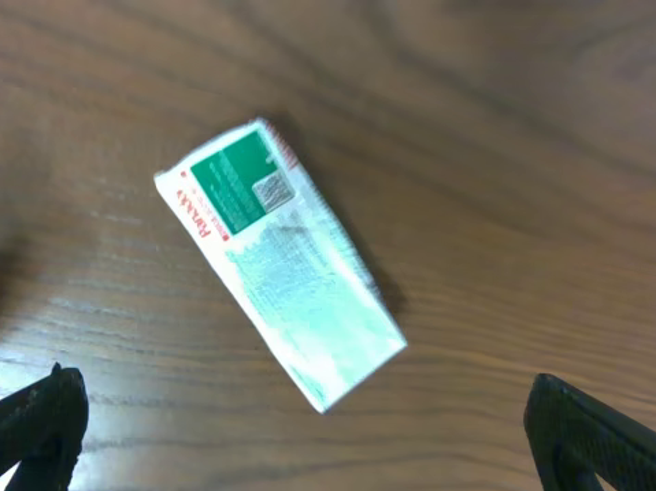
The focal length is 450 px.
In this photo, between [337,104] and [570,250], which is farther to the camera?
[570,250]

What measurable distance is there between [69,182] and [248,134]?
0.09m

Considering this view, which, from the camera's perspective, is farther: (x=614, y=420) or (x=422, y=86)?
(x=422, y=86)

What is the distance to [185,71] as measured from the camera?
205 mm

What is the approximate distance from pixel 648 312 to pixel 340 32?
228 millimetres

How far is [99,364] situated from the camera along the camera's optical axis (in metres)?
0.20

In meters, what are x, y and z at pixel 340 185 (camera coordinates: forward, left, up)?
(0.220, -0.006, 0.030)

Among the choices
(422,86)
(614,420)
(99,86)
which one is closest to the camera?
(614,420)

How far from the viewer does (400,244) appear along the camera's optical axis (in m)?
0.23

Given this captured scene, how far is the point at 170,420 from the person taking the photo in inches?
8.11

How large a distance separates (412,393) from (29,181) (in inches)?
8.26

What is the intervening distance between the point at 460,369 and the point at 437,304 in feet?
0.12

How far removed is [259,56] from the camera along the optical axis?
211 millimetres

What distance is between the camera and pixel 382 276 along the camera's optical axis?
225mm

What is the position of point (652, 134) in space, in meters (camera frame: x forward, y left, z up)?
(0.255, -0.181, 0.062)

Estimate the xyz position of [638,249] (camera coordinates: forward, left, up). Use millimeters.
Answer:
(255, -173, -2)

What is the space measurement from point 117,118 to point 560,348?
10.05 inches

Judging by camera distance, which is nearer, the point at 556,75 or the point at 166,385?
the point at 166,385

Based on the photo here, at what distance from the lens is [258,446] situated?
8.44 inches

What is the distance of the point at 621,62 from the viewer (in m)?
0.25

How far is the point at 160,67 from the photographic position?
7.97 inches

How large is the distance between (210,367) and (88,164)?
110 millimetres

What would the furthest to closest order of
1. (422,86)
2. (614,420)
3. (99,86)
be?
(422,86), (99,86), (614,420)
